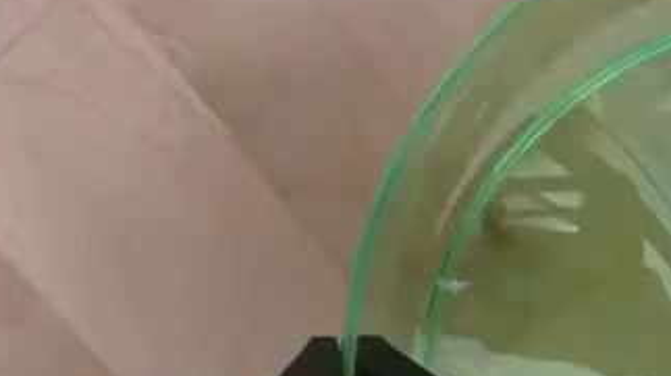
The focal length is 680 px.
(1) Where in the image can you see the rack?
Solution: no rack in this image
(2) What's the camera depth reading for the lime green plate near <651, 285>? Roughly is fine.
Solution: about 12 cm
